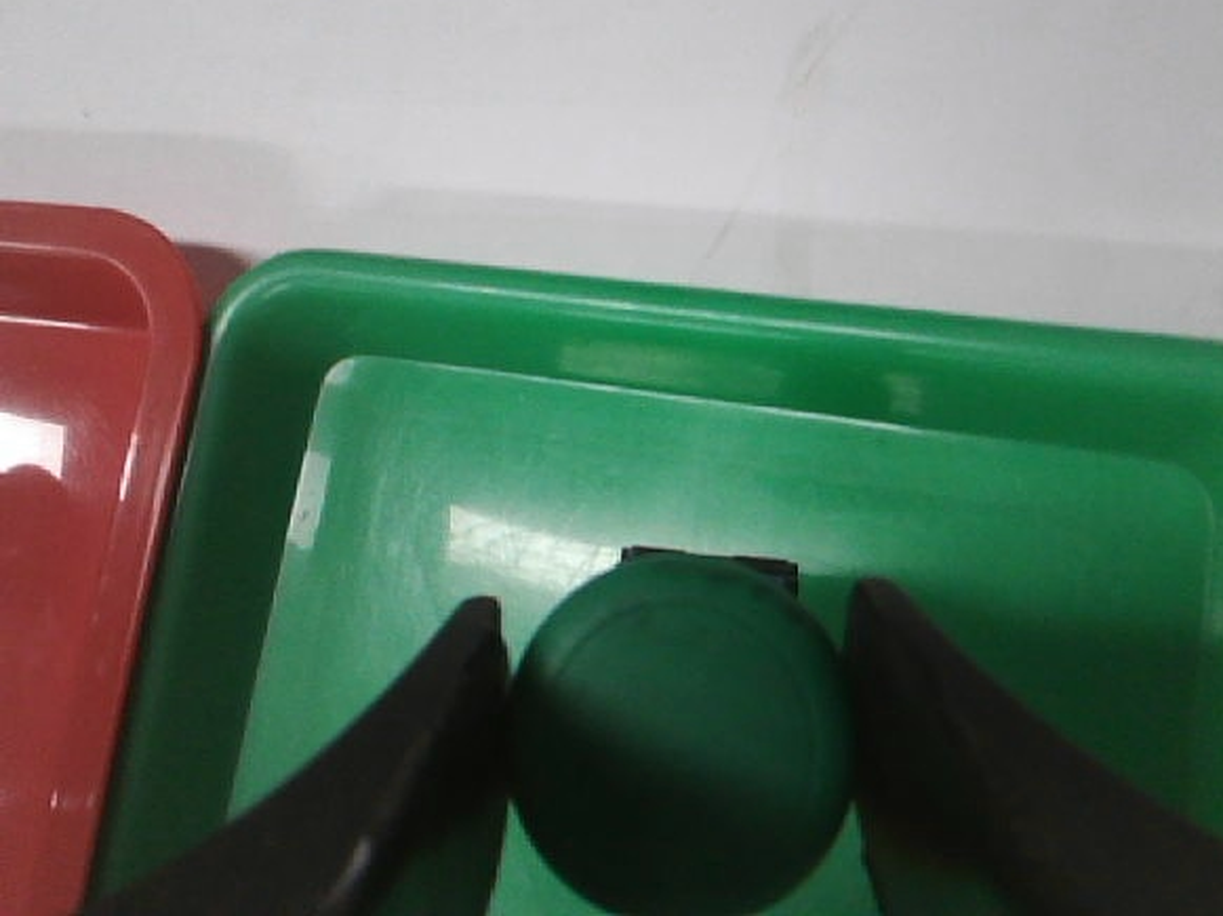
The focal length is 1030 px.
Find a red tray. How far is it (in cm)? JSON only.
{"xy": [99, 310], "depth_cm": 28.0}
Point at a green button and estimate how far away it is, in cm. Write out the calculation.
Position in the image: (680, 748)
Opposite edges: (512, 734), (849, 734)
Size in the image = 849 − 512 = 337 px
True size ≈ 3.4 cm
Distance from the camera = focal length × true size ÷ size in the image = 1030 × 3.4 ÷ 337 = 10.4 cm
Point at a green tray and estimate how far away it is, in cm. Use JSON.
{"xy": [1110, 506], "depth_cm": 22.3}
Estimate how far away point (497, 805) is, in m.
0.10
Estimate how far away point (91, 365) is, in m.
0.29
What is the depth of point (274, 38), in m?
0.30
